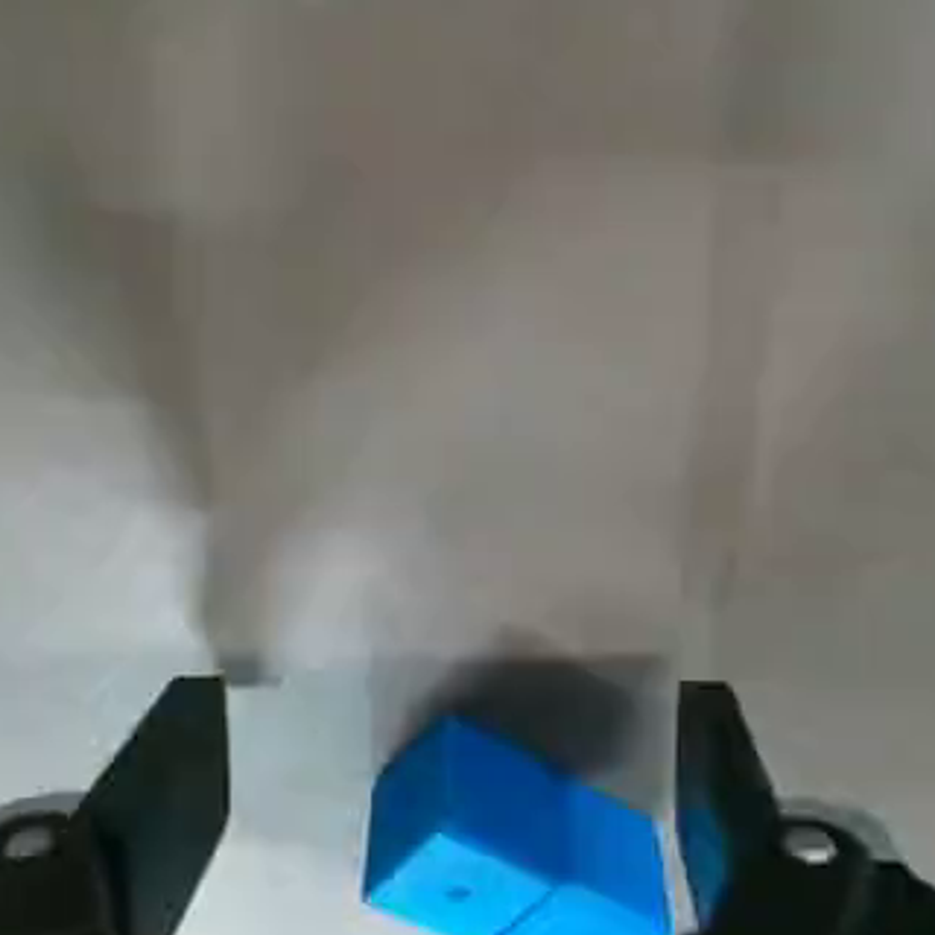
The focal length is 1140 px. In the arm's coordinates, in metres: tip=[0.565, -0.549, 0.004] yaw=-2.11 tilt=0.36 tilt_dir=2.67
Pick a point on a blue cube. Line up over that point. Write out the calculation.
Blue cube: pixel (518, 866)
Where the gripper would land: (456, 725)
Gap right in the image ≈ 0.008 m
Gap up in the image ≈ -0.009 m
Image right, in the arm's axes = (cos(yaw), sin(yaw)) = (cos(-2.11), sin(-2.11)) = (-0.513, -0.858)
Image up, in the arm's axes = (-sin(yaw), cos(yaw)) = (0.858, -0.513)
Move = gap right × image right + gap up × image up = 0.008 × (-0.513, -0.858) + (-0.009) × (0.858, -0.513) = (-0.012, -0.002) m
Target = tip + move = (0.565, -0.549) + (-0.012, -0.002) = (0.553, -0.551) m
Length of the move = √((-0.012)² + (-0.002)²) = 0.012 m
Already lined up (within 0.02 m)? 0.012 < 0.02, so yes
